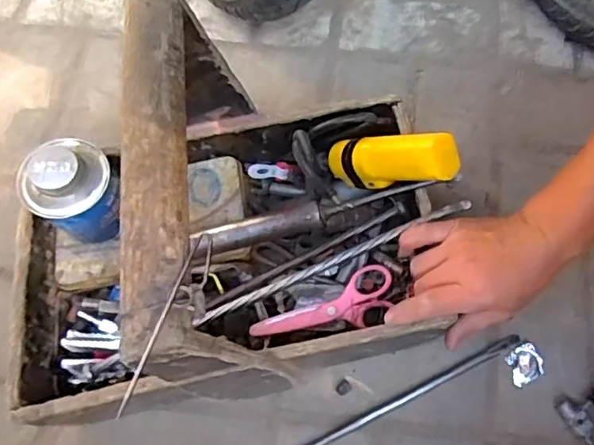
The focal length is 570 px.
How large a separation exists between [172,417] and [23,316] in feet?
0.501

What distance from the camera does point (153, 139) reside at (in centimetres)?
33.6

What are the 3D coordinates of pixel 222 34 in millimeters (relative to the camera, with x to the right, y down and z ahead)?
(-89, -233, 700)

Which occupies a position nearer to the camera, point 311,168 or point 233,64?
point 311,168

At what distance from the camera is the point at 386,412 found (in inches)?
20.98

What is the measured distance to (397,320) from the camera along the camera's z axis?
0.446 meters

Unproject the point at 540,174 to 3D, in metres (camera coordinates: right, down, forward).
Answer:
(0.267, -0.052, 0.582)

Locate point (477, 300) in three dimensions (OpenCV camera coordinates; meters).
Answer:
(0.137, 0.058, 0.417)

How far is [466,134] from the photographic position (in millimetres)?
601

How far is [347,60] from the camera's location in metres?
0.658

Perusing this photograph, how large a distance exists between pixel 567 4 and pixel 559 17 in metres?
0.017

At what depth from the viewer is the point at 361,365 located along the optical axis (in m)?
0.547

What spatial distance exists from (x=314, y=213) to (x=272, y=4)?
0.231 meters

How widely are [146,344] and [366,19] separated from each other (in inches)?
20.27

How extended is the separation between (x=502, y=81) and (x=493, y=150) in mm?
89

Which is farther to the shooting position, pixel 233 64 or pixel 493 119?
pixel 233 64

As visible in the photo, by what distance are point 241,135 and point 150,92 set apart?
0.687ft

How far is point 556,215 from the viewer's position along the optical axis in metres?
0.403

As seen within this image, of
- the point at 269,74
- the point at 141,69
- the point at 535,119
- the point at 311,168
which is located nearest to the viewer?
the point at 141,69

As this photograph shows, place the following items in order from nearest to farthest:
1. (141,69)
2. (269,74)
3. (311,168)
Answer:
(141,69)
(311,168)
(269,74)

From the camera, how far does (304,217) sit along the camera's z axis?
505mm

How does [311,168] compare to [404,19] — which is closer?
[311,168]

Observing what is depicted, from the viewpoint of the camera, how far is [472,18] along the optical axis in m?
0.657
